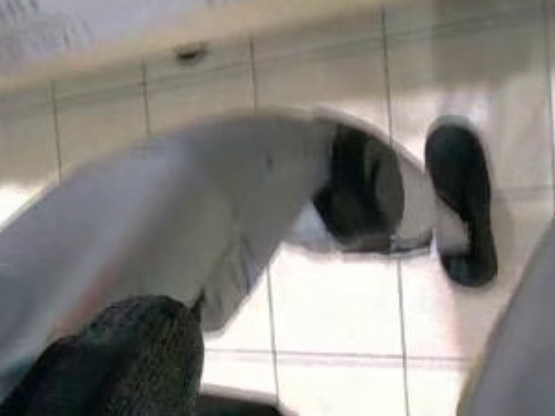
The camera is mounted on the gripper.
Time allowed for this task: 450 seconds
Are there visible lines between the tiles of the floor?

Yes, thin lines can be seen between the floor tiles.

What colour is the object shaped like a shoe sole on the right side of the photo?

Black

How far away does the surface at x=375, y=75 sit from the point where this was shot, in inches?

32.0 inches

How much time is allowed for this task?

The time allowed is 450 seconds.

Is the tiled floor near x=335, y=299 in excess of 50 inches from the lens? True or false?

False

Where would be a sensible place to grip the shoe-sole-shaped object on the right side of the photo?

Across its narrow middle

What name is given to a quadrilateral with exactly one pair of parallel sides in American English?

A trapezoid

